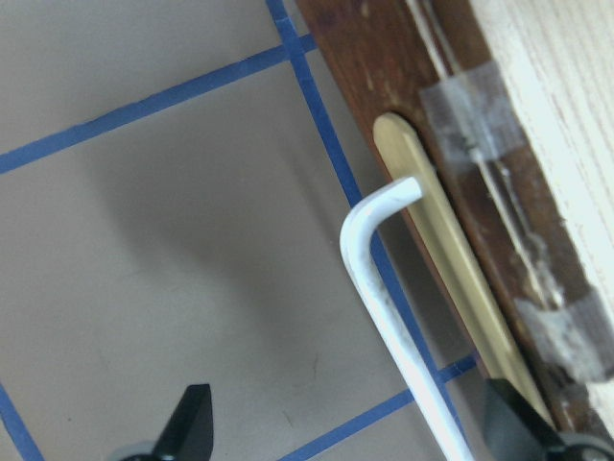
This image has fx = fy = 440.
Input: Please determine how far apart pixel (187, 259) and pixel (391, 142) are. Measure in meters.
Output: ~0.172 meters
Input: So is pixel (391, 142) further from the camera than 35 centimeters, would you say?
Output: nope
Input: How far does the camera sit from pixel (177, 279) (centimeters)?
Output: ~27.7 centimeters
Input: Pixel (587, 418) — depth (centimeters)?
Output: ~13.7 centimeters
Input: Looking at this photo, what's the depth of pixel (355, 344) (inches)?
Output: ~11.9 inches
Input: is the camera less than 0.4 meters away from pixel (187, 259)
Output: yep
